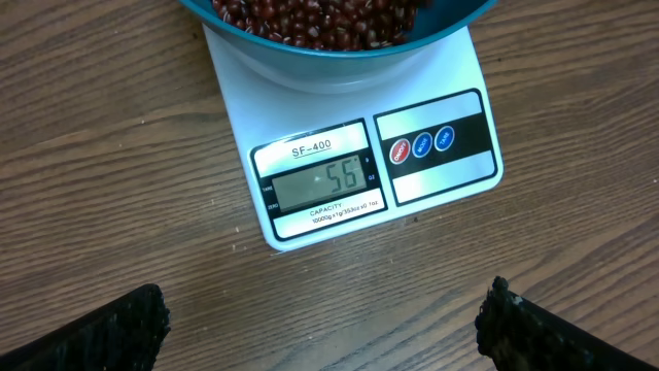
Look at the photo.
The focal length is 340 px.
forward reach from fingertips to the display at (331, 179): 4.2 inches
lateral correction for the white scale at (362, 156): Right
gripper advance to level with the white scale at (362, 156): 4.5 inches
